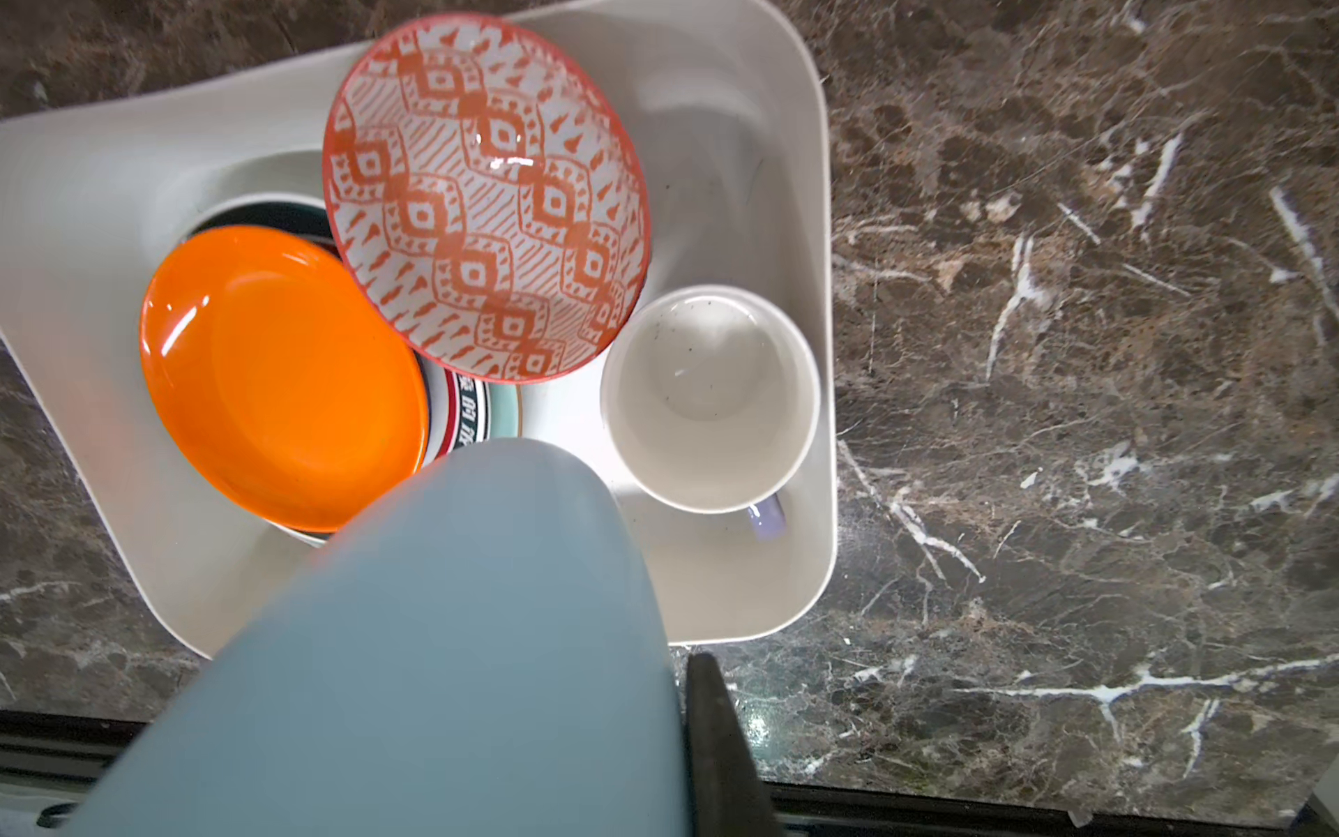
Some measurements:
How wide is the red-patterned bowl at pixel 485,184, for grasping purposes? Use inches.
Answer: 4.5 inches
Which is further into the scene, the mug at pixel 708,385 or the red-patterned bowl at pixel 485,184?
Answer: the mug
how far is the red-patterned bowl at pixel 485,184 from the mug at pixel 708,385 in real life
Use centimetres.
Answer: 14.4 centimetres
